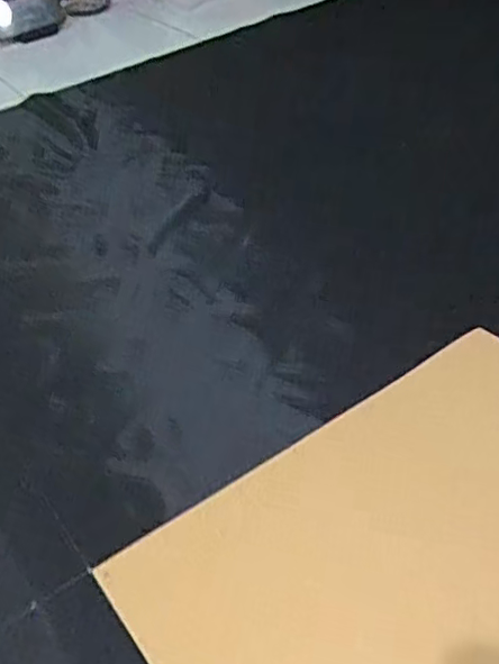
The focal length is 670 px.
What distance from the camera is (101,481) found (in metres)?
0.586

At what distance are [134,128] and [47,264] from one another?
336 mm

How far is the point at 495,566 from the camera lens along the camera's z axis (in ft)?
1.690

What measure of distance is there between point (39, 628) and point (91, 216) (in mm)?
541

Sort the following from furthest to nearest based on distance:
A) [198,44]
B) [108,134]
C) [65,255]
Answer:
[198,44] → [108,134] → [65,255]

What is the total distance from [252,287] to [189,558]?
0.363 meters

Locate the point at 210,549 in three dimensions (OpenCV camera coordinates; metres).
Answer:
(-0.030, 0.169, 0.508)

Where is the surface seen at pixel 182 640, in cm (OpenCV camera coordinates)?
(-4.7, 21.9, 45.9)

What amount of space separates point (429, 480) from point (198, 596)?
0.735ft

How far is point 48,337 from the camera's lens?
709mm

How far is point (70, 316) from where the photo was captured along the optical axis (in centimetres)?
73.0

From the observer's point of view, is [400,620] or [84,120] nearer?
[400,620]

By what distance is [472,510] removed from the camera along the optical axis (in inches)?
21.91

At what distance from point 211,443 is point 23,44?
1086 millimetres

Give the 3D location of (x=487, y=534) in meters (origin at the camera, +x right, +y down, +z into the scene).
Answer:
(0.189, 0.162, 0.539)

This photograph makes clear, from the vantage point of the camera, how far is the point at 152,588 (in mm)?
486

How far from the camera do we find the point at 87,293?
757mm

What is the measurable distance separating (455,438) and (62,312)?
0.432 metres

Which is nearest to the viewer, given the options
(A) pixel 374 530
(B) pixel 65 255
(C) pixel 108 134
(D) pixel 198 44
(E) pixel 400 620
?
(E) pixel 400 620

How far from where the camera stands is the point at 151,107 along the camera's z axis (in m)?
1.073

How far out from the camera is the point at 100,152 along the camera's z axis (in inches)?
39.65

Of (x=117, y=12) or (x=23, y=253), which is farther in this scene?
(x=117, y=12)

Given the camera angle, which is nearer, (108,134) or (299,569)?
(299,569)
